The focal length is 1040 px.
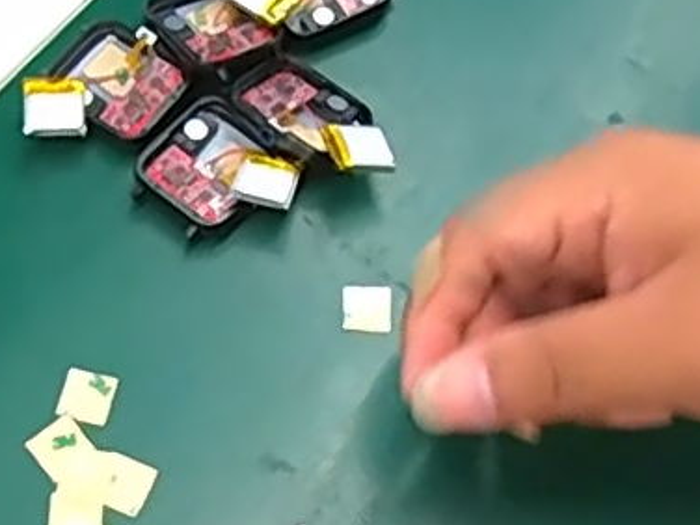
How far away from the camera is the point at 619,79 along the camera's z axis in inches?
15.04

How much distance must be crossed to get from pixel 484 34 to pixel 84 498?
0.699ft

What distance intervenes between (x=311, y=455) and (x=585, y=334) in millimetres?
108

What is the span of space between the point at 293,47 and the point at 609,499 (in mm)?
185

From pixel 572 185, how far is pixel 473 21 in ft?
0.49

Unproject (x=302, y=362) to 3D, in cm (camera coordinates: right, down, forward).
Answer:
(-1.5, 3.1, 32.8)

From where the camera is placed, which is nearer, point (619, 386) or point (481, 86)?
point (619, 386)

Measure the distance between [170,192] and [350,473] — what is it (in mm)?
106

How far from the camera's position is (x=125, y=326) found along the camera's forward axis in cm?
32.6

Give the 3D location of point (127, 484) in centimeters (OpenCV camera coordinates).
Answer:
(-6.6, 6.6, 30.7)

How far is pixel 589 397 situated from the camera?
0.24 m

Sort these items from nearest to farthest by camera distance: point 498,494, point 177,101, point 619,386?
point 619,386, point 498,494, point 177,101

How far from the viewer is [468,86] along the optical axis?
373mm

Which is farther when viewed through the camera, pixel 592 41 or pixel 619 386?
pixel 592 41

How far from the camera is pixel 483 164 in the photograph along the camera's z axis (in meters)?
0.36

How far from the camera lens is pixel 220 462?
1.024 ft

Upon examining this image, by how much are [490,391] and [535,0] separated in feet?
0.63

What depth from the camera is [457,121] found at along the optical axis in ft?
1.20

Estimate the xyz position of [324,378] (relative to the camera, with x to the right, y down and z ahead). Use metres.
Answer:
(-0.008, 0.036, 0.326)

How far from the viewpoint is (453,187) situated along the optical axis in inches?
13.86

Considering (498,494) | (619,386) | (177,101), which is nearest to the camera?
(619,386)

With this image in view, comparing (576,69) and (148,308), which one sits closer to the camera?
(148,308)

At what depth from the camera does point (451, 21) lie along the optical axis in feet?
1.25
